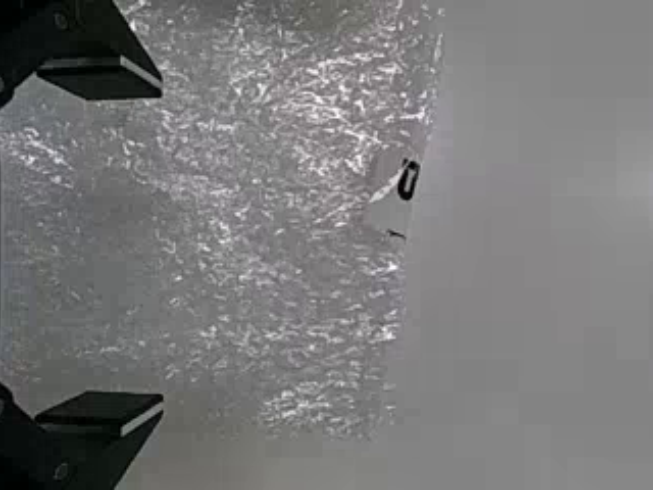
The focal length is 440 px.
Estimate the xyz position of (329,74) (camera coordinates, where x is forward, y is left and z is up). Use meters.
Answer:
(0.248, -0.002, 0.095)

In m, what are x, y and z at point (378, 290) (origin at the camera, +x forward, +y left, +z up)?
(0.253, -0.030, -0.026)

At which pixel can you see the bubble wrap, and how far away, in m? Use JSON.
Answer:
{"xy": [237, 215], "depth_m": 0.244}

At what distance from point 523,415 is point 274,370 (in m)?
0.172

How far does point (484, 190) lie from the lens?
284mm

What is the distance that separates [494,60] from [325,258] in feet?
0.584

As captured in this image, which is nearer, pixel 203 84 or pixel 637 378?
pixel 203 84

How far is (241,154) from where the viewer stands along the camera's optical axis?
0.243 metres

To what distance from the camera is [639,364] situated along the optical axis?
0.996ft

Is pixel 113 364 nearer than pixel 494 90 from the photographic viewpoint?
Yes

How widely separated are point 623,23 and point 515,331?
244mm

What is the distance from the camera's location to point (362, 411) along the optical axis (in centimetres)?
26.0

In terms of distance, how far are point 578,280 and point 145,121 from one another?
291mm

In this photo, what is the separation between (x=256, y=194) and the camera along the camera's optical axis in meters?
0.244

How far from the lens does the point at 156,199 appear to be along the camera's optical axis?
0.240 m

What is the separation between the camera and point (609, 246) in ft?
0.988

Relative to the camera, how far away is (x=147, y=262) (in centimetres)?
24.1
